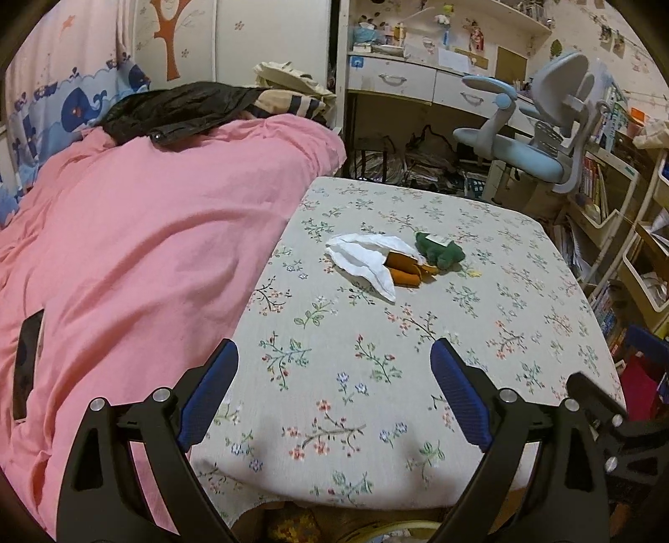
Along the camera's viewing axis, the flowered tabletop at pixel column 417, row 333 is 23.8 centimetres out.
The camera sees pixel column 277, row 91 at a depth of 66.3 centimetres.
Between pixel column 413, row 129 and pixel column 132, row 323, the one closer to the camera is pixel column 132, row 323.
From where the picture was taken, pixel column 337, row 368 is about 20.7 centimetres away.
